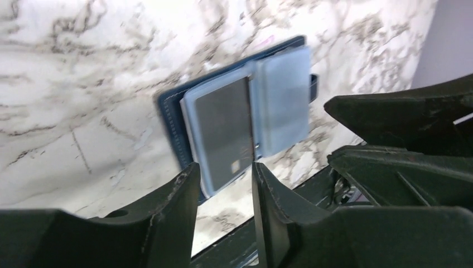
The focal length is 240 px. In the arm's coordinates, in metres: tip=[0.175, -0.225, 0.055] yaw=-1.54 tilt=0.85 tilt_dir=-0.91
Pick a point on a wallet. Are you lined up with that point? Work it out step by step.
Wallet: at (235, 113)
Spot straight below the gripper: (194, 148)
Error right in the image ≈ 0.041 m
Error up in the image ≈ 0.018 m
Image right, in the arm's axes = (cos(yaw), sin(yaw)) = (cos(-1.54), sin(-1.54)) = (0.031, -1.000)
Image up, in the arm's axes = (-sin(yaw), cos(yaw)) = (1.000, 0.031)
Move = error right × image right + error up × image up = 0.041 × (0.031, -1.000) + 0.018 × (1.000, 0.031) = (0.019, -0.040) m
Target = tip + move = (0.175, -0.225) + (0.019, -0.040) = (0.194, -0.265) m
Distance to move = √(0.019² + (-0.040)²) = 0.044 m
Lined up (within 0.02 m)? 0.044 ≥ 0.02, so no
